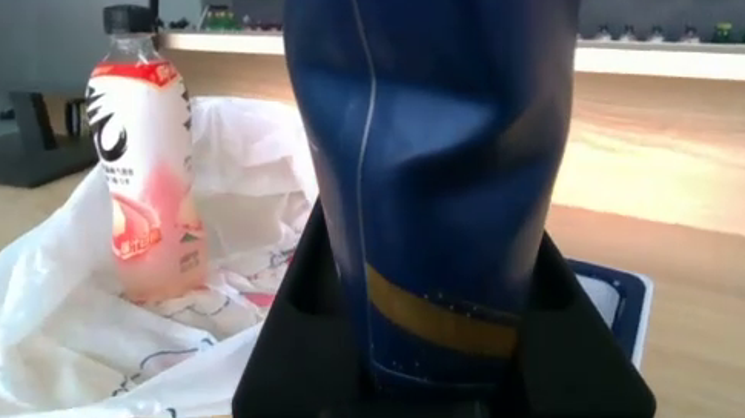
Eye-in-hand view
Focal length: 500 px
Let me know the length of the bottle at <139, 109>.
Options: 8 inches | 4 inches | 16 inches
8 inches
